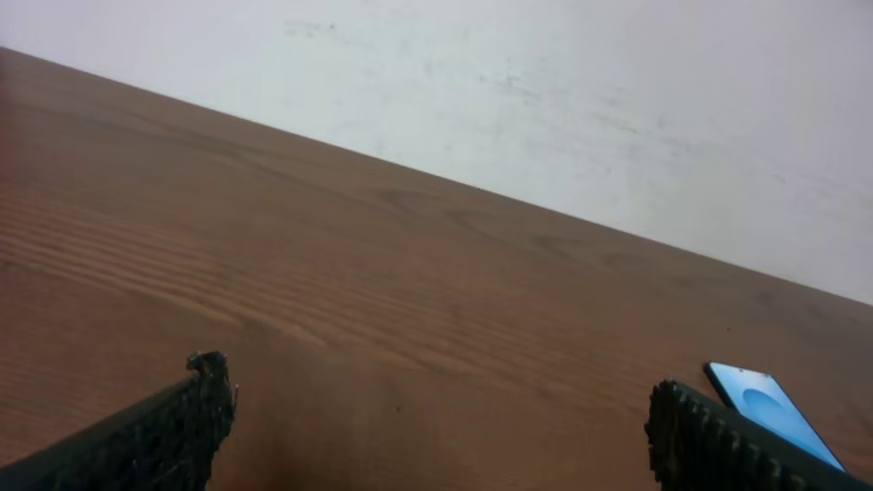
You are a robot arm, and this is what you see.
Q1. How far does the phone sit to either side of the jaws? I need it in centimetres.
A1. 28.6 centimeters right.

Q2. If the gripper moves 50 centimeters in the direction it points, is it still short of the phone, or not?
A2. Nope.

